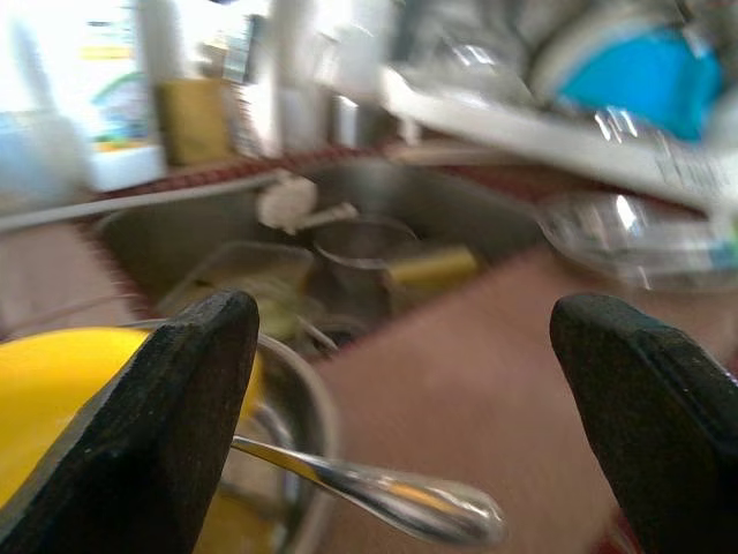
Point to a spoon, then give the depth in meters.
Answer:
[381, 489], 0.134 meters

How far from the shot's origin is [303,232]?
23.69 inches

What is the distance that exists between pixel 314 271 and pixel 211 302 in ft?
1.526

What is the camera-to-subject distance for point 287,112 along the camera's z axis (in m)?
0.567

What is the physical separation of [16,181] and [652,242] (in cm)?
52.0

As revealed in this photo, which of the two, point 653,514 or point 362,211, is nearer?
point 653,514

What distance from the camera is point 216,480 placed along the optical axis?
0.078 metres

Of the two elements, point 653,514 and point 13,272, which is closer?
point 653,514

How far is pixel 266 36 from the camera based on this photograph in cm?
50.0

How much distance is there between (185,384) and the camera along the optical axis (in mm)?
64

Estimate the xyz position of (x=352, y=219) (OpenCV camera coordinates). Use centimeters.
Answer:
(-2.6, -7.7, 64.5)

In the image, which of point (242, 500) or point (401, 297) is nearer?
point (242, 500)

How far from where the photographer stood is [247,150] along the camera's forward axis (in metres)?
0.568

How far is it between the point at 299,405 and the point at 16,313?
0.221 m

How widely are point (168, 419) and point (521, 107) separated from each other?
0.570m

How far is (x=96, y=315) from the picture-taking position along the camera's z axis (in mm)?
288

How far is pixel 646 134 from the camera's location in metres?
0.402

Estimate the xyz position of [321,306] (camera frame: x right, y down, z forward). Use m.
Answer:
(-0.058, 0.037, 0.541)
